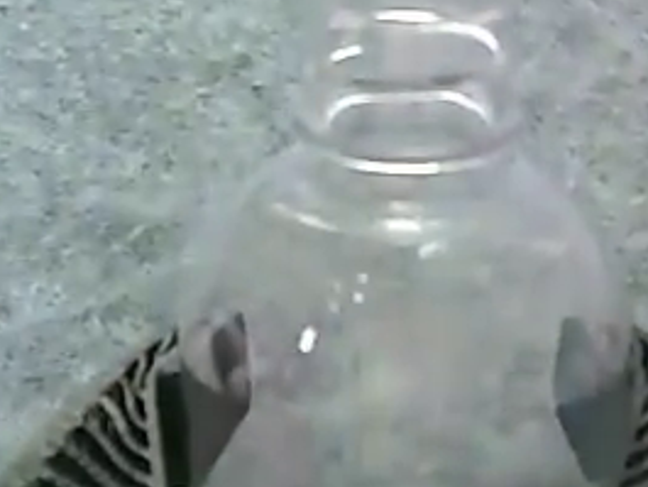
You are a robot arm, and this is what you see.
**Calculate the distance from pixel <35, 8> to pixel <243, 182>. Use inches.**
3.0 inches

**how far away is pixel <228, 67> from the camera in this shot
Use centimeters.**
27.5 centimeters

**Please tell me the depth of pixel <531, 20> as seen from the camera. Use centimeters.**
28.0 centimeters

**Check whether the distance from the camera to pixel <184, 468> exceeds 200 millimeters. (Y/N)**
N

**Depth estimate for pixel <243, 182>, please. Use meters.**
0.257 meters

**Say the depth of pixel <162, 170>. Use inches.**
10.2 inches

